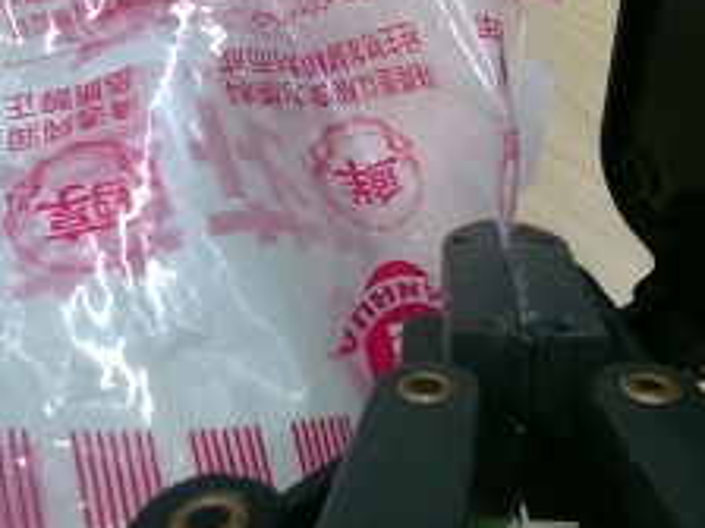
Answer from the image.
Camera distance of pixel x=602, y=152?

145 millimetres

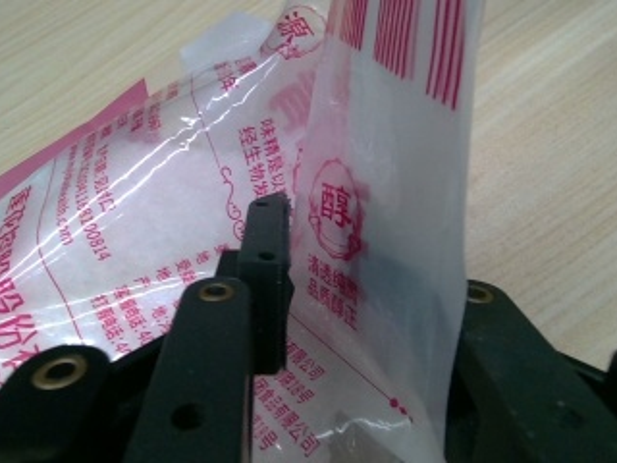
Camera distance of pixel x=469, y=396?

61 millimetres

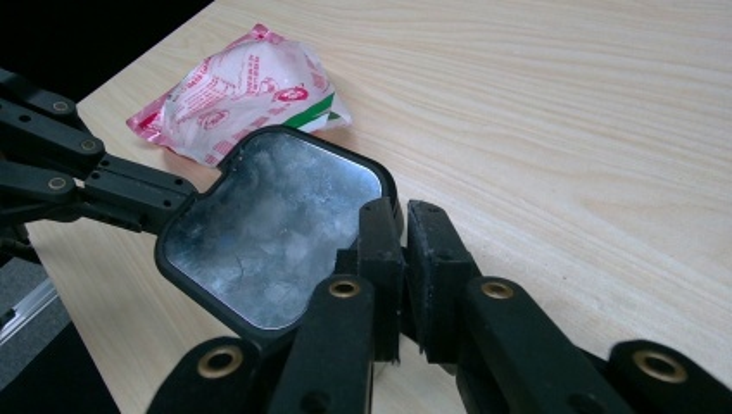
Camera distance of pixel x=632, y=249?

182 millimetres

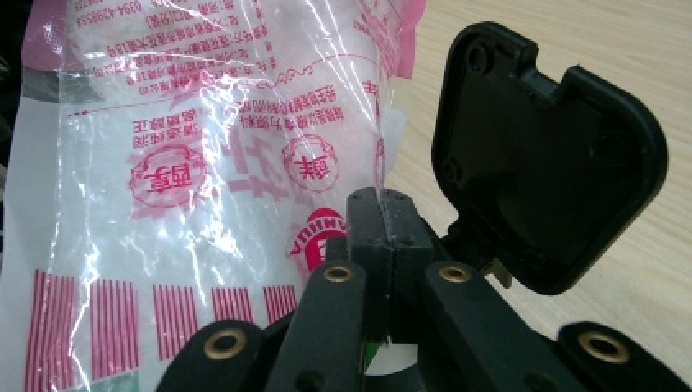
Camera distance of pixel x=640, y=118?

73 millimetres

